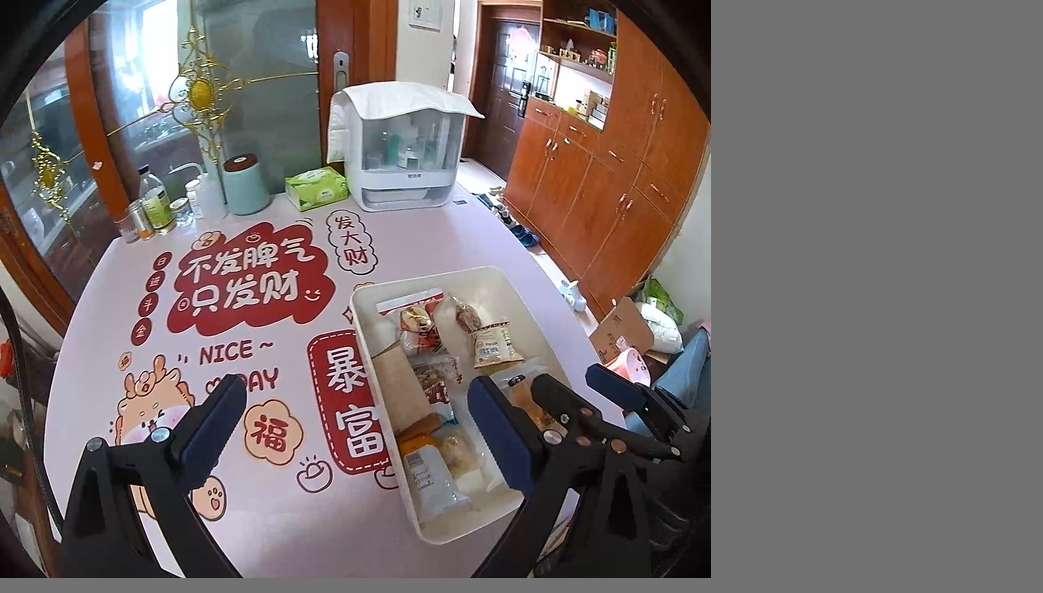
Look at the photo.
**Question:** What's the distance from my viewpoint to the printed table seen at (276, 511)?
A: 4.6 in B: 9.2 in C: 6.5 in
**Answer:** B

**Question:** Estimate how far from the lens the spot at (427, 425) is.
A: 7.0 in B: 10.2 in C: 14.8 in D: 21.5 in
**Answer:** B

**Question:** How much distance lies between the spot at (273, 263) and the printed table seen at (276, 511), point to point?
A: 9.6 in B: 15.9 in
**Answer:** B

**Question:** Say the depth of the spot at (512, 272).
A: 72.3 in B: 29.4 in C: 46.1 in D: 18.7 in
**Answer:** D

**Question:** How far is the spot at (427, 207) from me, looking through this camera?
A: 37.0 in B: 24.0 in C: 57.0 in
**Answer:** B

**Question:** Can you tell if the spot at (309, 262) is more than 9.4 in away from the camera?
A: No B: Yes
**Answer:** B

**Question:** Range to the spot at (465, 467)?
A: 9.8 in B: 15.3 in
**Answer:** A

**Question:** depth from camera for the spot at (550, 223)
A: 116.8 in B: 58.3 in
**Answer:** B

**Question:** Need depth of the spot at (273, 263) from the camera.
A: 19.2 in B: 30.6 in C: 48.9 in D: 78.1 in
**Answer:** A

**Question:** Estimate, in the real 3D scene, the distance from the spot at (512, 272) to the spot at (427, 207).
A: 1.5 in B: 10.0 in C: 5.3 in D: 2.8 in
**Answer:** B

